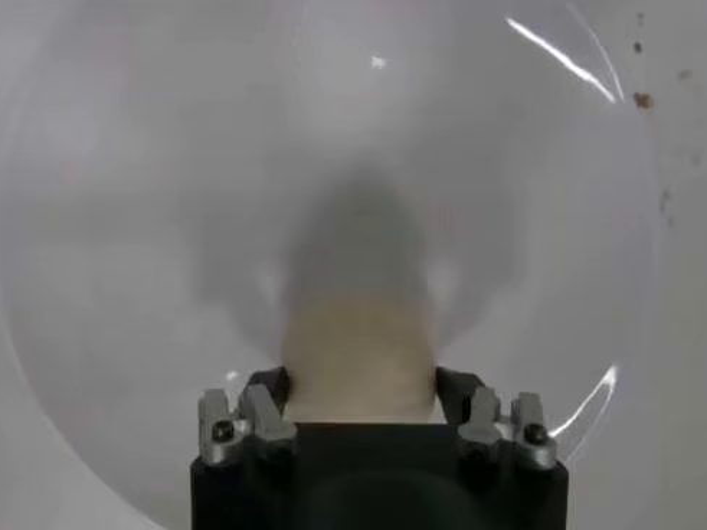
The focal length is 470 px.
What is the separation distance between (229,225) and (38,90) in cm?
11.4

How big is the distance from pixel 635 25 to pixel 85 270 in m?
0.324

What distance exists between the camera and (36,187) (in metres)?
0.223

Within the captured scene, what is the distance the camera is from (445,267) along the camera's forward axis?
254 millimetres

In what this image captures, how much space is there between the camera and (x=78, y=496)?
0.770ft

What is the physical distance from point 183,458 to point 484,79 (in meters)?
0.246

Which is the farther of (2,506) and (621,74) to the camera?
(621,74)

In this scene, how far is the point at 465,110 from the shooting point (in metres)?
0.245

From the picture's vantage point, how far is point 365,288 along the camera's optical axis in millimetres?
247

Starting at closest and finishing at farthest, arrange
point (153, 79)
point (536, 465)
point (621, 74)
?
point (536, 465) → point (153, 79) → point (621, 74)

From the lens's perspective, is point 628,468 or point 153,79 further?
point 628,468

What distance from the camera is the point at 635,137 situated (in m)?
0.264

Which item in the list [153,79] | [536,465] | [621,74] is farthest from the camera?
[621,74]

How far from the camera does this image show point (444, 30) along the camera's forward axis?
234mm

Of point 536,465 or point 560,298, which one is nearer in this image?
point 536,465

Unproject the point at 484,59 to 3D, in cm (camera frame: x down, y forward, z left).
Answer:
(-10.3, 23.9, -6.6)

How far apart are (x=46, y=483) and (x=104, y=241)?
127 millimetres

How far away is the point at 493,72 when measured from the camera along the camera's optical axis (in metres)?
0.240

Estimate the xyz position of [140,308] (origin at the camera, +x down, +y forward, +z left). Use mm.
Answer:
(22, 235, 108)

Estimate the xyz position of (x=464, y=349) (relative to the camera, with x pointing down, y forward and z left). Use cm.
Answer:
(4.5, 25.5, -5.9)

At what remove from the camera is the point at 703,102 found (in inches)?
10.72

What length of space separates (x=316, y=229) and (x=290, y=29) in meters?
0.099

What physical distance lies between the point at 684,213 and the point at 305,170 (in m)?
0.216
